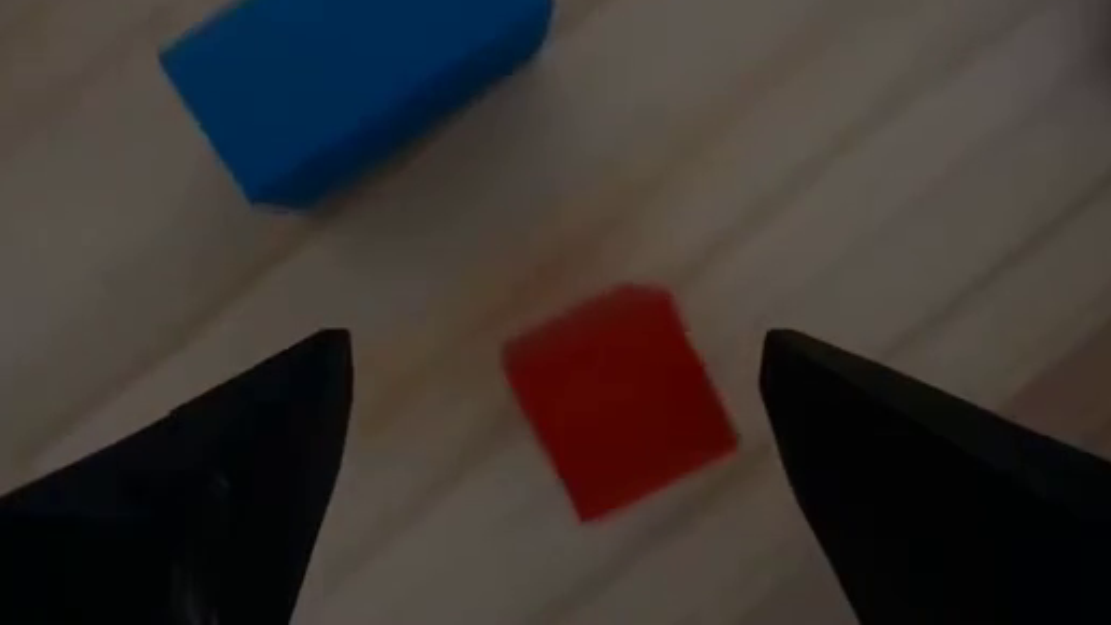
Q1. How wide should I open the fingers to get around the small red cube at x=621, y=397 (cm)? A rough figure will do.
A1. Best guess: 3 cm.

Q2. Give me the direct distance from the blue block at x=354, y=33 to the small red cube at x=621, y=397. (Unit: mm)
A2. The distance is about 74 mm.

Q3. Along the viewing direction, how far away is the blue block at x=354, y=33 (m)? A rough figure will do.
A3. I'd say 0.12 m.

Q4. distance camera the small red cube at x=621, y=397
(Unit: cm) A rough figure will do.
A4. The depth is 11 cm.

